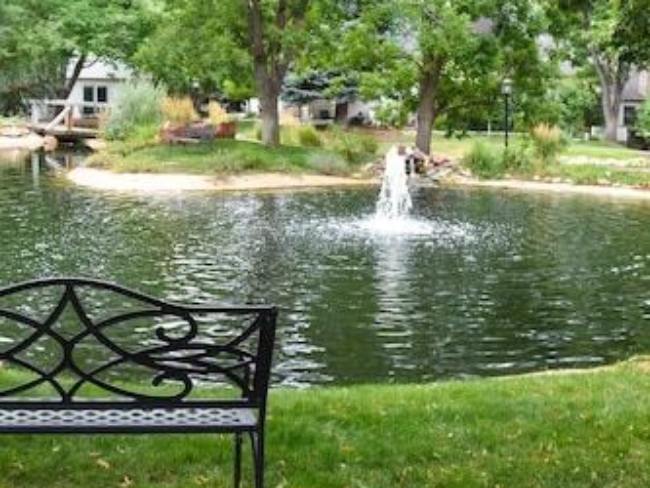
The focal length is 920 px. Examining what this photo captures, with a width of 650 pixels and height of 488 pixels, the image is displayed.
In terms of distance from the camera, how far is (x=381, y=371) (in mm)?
7913

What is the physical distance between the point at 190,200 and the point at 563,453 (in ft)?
52.7

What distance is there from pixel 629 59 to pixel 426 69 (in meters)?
19.9

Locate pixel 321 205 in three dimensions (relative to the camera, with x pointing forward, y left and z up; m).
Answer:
(19.21, 0.08, 0.80)

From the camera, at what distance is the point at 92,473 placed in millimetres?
4113

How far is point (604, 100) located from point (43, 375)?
130 feet

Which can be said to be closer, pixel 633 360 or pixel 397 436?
pixel 397 436

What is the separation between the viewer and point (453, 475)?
4.13m

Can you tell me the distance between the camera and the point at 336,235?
1512 centimetres

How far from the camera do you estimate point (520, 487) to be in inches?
158

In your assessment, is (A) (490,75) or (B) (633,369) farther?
(A) (490,75)

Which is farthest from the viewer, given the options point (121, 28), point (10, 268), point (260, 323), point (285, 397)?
point (121, 28)

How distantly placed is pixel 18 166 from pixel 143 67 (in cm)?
835

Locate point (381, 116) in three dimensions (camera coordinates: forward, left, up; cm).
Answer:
(3103, -192, 434)

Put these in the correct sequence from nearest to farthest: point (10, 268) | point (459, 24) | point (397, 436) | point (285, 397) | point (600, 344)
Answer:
point (397, 436) < point (285, 397) < point (600, 344) < point (10, 268) < point (459, 24)

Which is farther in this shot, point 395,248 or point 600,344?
point 395,248

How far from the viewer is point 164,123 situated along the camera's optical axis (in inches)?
1112

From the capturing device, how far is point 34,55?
539 centimetres

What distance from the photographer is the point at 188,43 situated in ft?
91.5

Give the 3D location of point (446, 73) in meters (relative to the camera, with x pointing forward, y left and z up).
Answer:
(28.02, -3.71, 5.25)

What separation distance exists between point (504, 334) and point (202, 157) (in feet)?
57.0

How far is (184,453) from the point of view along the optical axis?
4356 mm

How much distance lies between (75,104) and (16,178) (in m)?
26.1
